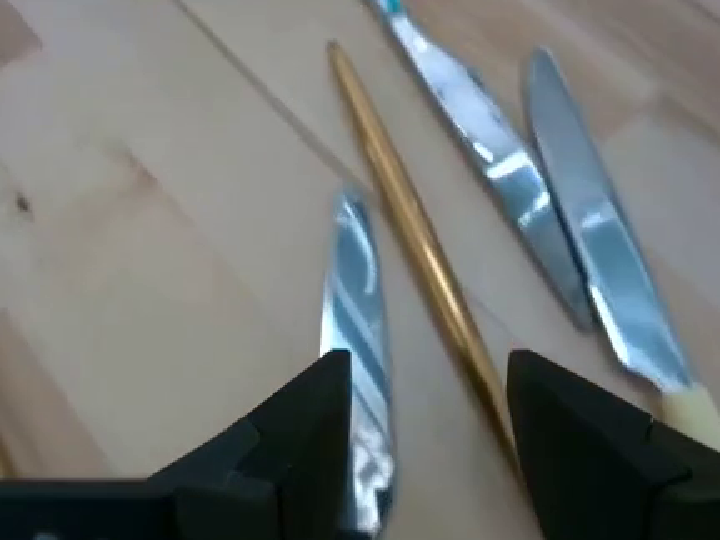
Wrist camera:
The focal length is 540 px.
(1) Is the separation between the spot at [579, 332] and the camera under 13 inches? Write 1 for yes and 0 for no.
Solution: 1
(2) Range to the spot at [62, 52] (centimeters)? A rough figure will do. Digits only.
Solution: 18
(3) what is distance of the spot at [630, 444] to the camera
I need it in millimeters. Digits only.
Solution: 65
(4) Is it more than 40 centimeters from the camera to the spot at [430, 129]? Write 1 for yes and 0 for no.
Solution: 0
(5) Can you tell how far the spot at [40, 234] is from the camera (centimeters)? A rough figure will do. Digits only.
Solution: 16
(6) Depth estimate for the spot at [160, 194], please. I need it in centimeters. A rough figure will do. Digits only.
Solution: 16
